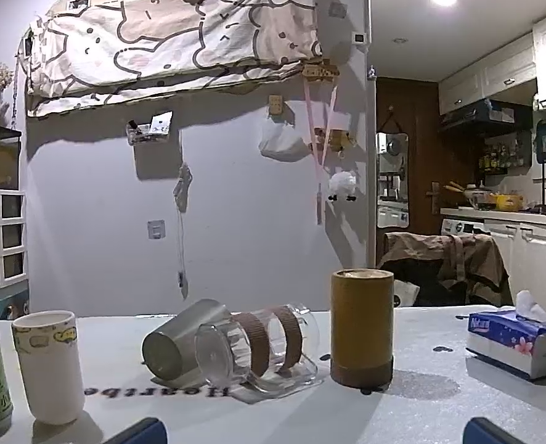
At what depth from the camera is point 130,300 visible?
4.604ft

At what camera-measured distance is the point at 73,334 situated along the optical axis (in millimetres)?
391

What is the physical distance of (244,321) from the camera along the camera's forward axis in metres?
0.48

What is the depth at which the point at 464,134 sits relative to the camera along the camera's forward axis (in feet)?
11.18

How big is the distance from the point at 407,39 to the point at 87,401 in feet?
9.03

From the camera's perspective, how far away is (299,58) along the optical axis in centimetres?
133.8

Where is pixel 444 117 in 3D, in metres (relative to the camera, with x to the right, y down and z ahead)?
(1.332, -0.878, 3.441)

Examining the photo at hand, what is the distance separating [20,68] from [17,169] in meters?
0.36

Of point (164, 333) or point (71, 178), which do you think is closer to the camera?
point (164, 333)

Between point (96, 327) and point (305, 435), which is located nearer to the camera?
point (305, 435)

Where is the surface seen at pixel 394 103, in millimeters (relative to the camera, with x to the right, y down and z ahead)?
(946, -974, 3526)

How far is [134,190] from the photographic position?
4.576 feet

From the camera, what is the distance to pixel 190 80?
1349mm

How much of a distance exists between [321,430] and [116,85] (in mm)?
1267

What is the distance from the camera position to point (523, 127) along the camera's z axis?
112.07 inches

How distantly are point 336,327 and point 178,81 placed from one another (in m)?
1.08

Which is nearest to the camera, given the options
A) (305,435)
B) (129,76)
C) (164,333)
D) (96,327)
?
(305,435)

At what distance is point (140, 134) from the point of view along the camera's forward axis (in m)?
1.36

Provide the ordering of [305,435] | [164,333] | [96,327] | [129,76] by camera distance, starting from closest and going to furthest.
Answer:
1. [305,435]
2. [164,333]
3. [96,327]
4. [129,76]

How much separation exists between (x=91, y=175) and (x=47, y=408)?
112.8cm

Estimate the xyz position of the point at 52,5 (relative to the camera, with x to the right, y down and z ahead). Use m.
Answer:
(-0.779, -0.793, 1.357)

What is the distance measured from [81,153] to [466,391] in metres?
1.32
